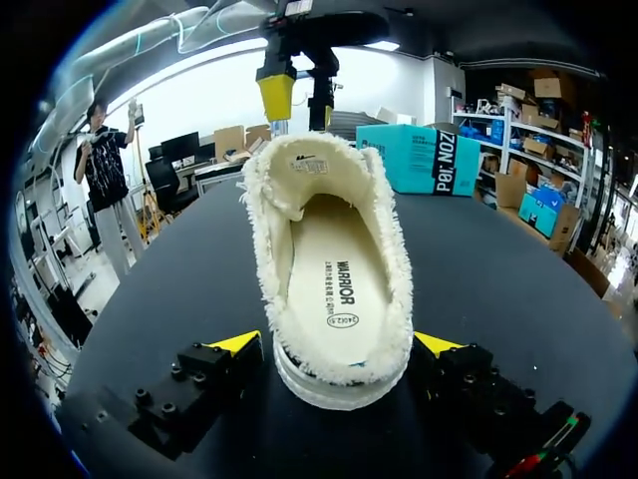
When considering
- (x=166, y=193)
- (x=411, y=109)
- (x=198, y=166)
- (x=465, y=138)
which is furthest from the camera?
(x=411, y=109)

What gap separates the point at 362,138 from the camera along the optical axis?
1.866 ft

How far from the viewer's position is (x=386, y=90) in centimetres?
238.6

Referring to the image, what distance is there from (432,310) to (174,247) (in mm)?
321

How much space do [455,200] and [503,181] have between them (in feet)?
3.830

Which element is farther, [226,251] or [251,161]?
[226,251]

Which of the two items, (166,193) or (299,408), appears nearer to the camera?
(299,408)

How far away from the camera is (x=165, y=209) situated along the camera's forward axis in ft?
5.971

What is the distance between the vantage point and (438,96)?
2.254 m

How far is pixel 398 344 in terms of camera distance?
77 millimetres

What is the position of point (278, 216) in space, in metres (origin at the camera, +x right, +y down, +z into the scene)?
(-0.035, -0.025, 0.131)

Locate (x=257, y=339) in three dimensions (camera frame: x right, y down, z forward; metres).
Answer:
(-0.040, 0.045, 0.100)

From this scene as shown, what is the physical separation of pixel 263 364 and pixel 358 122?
323.1cm

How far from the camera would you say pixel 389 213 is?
0.113 m

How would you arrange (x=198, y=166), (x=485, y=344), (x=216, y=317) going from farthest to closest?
(x=198, y=166), (x=216, y=317), (x=485, y=344)

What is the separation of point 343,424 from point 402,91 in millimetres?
3653

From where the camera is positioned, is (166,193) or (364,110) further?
(364,110)

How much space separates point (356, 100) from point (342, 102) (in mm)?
213

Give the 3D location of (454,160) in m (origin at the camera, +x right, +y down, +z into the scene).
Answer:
(0.268, -0.208, 0.372)

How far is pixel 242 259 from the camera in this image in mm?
210

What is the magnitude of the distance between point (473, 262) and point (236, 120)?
11.318 ft

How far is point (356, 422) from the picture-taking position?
0.082 m

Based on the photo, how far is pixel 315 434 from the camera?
0.076m
